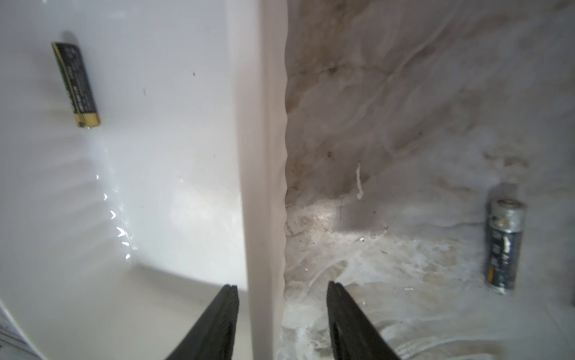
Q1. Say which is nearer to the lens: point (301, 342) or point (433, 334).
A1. I'd say point (433, 334).

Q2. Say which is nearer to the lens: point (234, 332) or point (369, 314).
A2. I'd say point (234, 332).

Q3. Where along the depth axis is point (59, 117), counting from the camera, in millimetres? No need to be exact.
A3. It's roughly 124 mm from the lens.

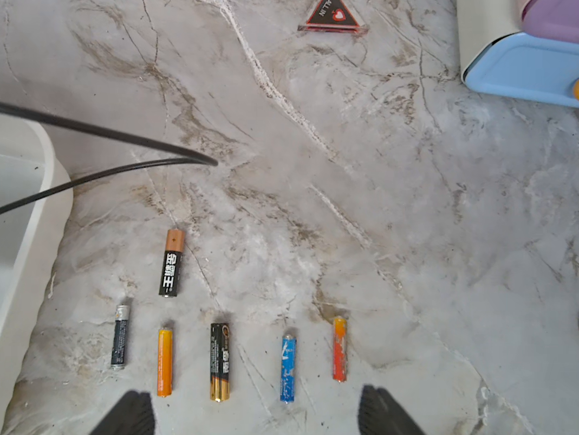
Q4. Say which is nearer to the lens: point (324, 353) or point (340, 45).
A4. I'd say point (324, 353).

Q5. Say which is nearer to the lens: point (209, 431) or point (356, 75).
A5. I'd say point (209, 431).

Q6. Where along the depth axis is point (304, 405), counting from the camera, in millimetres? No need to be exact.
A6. It's roughly 279 mm from the lens.

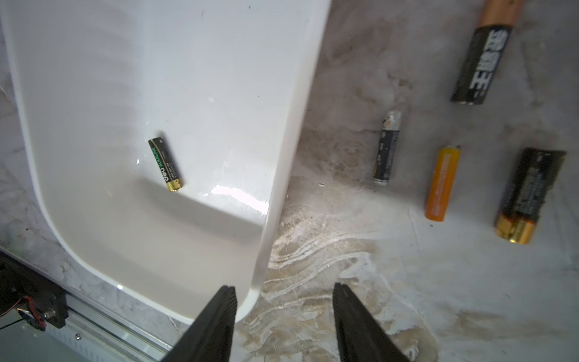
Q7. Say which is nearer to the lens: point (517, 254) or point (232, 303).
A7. I'd say point (232, 303).

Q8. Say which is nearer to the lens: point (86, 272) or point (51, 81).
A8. I'd say point (51, 81).

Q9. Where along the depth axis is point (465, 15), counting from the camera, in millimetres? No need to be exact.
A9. It's roughly 105 mm from the lens.

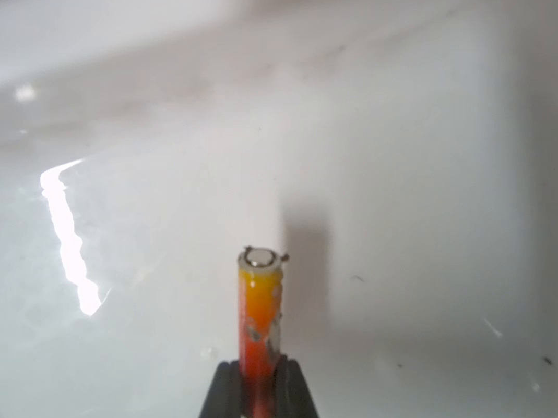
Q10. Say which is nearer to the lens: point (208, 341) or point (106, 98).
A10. I'd say point (106, 98).

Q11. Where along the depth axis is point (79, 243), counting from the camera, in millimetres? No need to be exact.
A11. It's roughly 94 mm from the lens.

